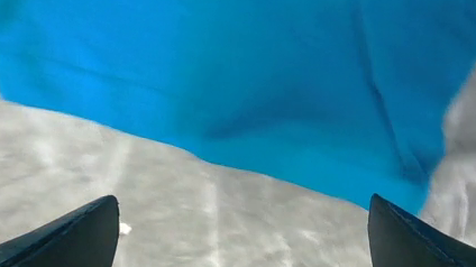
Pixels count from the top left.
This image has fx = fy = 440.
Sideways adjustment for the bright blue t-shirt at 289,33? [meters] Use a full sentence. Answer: The horizontal offset in the image from the tool tip to the bright blue t-shirt at 289,33 is 0.015m to the right.
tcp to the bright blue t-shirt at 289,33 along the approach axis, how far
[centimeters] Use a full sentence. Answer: Looking down the gripper's axis, the fingertips are behind the bright blue t-shirt at 289,33 by 4.3cm.
